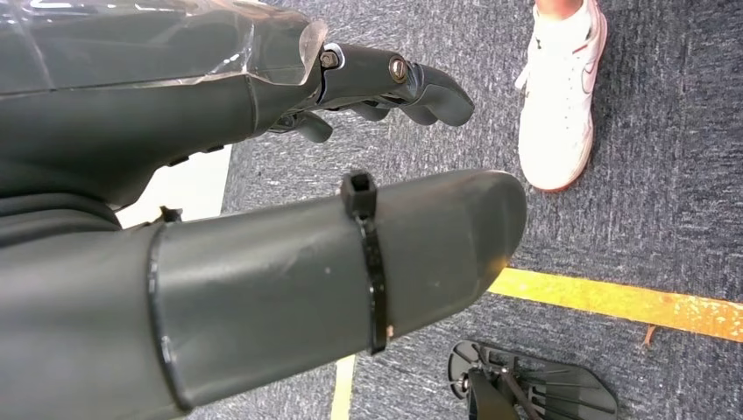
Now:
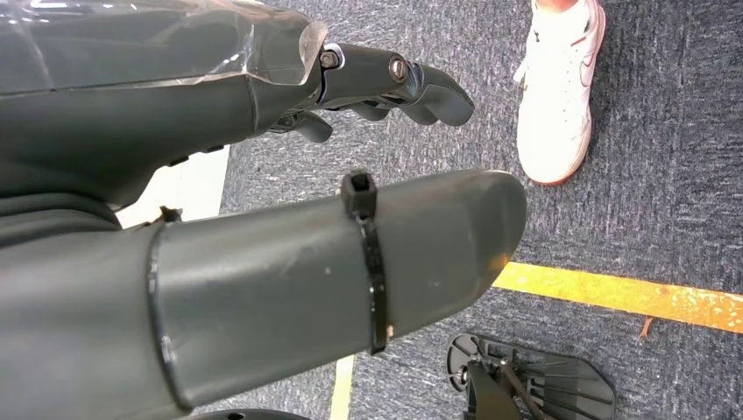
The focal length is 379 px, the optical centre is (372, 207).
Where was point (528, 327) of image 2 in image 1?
[530, 334]
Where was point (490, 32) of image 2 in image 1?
[491, 39]
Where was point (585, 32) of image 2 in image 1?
[587, 40]
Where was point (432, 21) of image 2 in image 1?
[433, 27]
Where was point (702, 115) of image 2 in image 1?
[704, 123]
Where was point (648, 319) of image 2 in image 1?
[651, 328]
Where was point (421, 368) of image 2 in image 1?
[421, 375]
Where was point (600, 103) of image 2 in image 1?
[602, 110]
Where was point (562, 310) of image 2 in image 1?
[563, 317]
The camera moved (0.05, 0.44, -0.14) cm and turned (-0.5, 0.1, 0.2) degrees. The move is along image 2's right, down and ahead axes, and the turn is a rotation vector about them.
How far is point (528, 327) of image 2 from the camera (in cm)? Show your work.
Same point in image 1: (530, 334)
Lens distortion: small
With the camera's turn undone = (530, 334) rotated by (0.5, -0.1, -0.2) degrees = (529, 330)
Disparity in y = 330 - 327 = 3 px, too small to triangulate
Depth by eye ≈ 57.2 cm
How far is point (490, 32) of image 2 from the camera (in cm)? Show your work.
Same point in image 1: (491, 39)
Lens distortion: small
With the camera's turn undone = (491, 39) rotated by (0.5, -0.1, -0.2) degrees = (490, 35)
Disparity in y = 35 - 32 = 3 px, too small to triangulate
Depth by eye ≈ 68.3 cm
